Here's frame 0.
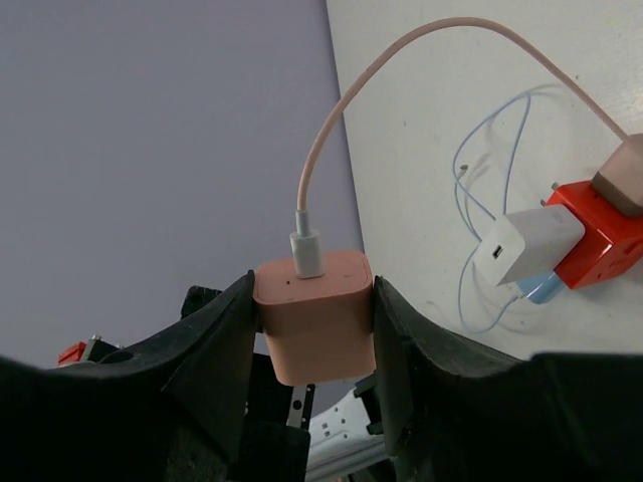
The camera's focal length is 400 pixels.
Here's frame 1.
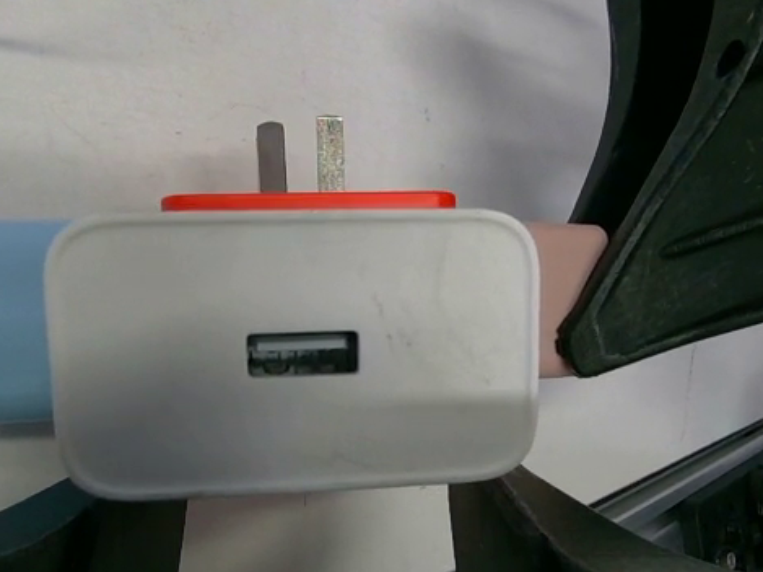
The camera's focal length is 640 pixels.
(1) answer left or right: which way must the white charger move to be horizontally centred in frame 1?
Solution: right
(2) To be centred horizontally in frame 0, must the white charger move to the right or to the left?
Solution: left
